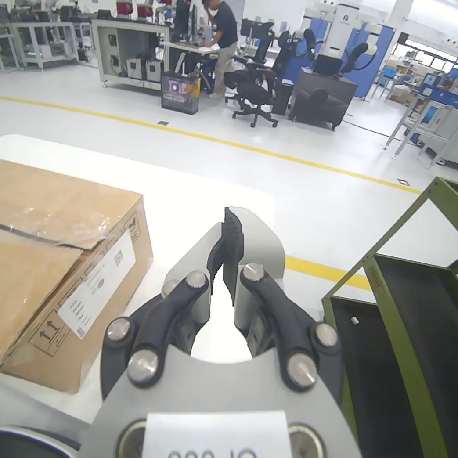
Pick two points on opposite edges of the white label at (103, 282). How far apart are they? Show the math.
Physical size ~ 12.6 cm
Edges: (68, 326), (132, 247)
Size in the image = sqrt((132 - 68)**2 + (326 - 247)**2) = 102 px
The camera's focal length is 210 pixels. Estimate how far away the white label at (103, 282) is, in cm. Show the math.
Distance from the camera = focal length * physical size / size in the image = 210 * 12.6 / 102 = 25.9 cm
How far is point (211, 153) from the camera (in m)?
2.140
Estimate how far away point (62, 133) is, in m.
2.035
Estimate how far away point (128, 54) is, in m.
2.983
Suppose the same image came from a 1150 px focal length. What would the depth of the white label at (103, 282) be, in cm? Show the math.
Distance from the camera = focal length * physical size / size in the image = 1150 * 12.6 / 102 = 142.1 cm
